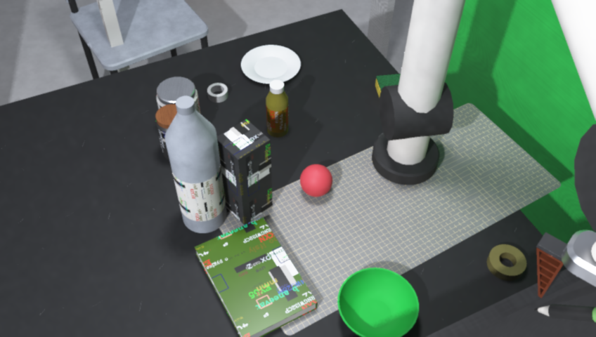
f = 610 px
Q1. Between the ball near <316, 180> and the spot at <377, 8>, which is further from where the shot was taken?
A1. the spot at <377, 8>

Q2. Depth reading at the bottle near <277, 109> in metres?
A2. 1.31 m

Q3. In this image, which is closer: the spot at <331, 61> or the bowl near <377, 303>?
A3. the bowl near <377, 303>

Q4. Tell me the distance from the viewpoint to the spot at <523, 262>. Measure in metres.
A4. 1.15 m

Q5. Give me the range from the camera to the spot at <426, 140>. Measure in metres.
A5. 1.24 m

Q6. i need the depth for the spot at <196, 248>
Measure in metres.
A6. 1.15 m

